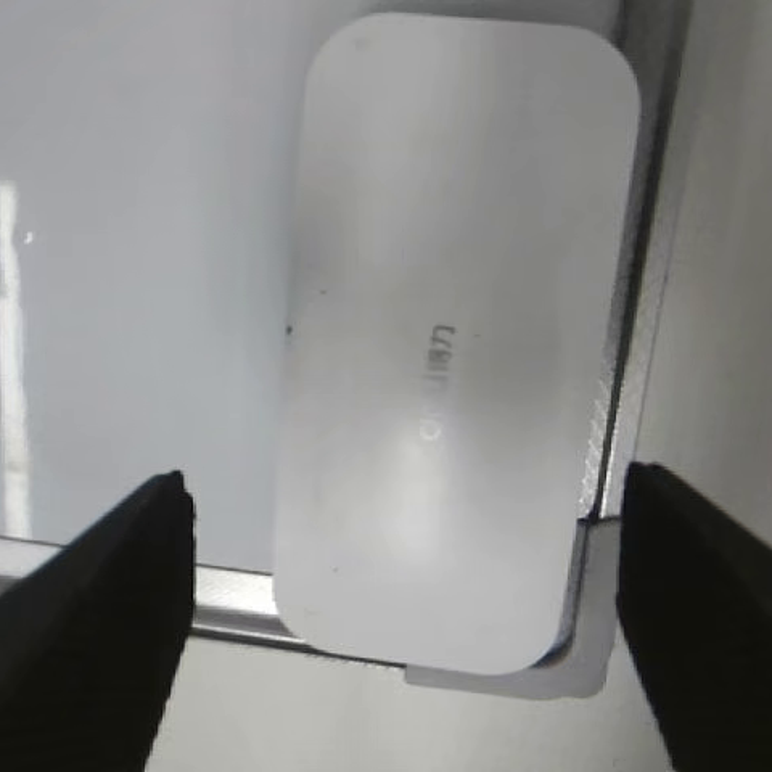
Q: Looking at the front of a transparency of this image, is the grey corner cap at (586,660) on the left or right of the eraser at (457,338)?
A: right
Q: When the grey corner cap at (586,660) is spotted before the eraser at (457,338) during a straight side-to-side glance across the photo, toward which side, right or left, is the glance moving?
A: left
